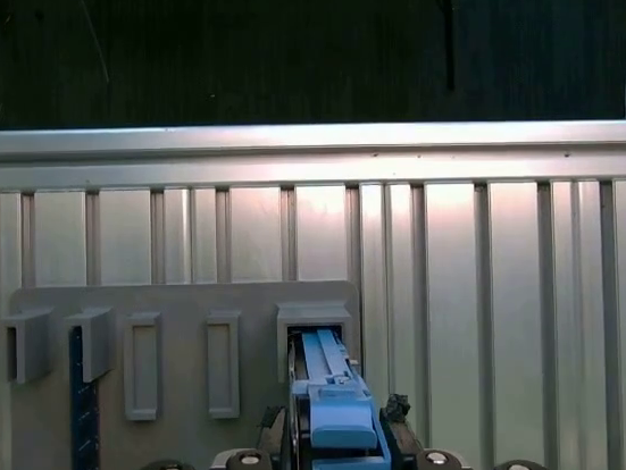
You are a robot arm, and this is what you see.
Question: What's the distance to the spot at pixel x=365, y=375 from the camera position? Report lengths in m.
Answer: 0.272 m

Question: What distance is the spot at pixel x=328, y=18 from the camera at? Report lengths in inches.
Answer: 43.4 in

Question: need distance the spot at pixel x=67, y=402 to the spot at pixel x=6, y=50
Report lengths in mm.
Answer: 1162 mm

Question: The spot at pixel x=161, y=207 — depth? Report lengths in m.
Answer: 0.273 m

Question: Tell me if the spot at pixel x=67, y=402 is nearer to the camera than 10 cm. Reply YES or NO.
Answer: NO

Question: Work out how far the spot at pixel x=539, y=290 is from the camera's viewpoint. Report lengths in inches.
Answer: 11.0 in

